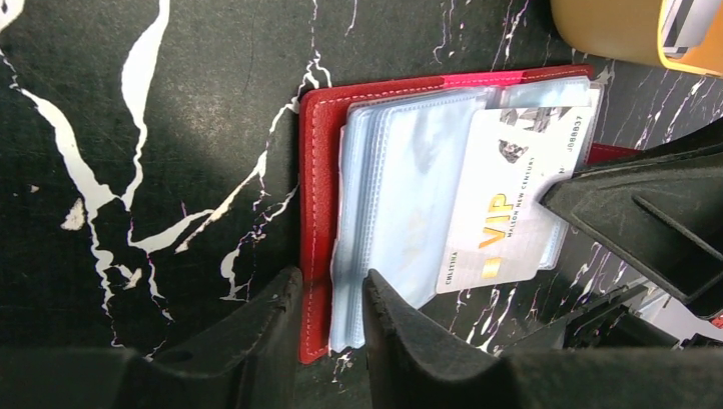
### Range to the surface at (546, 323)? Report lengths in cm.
36

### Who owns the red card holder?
Can't tell from the photo.

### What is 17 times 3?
17 times 3 is 51.

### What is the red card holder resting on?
It is resting on a black surface with a white marble-like pattern.

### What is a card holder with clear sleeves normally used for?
It is used for storing and carrying cards.

